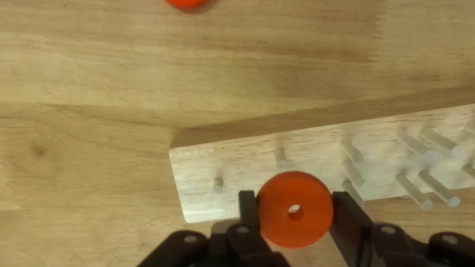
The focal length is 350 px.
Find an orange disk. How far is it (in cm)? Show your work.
Pixel: (281, 210)
Opposite edges: (294, 170), (297, 248)
Apparent size = √((297 − 294)² + (248 − 170)²) = 78 px
Real size ≈ 3.5 cm
Distance = focal length × real size ÷ apparent size = 350 × 3.5 ÷ 78 = 15.7 cm
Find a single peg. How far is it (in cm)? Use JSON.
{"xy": [218, 185], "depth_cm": 22.0}
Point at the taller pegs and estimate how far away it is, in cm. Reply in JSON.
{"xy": [443, 190], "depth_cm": 20.4}
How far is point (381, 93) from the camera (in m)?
0.210
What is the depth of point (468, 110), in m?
0.204
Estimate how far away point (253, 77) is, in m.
0.208
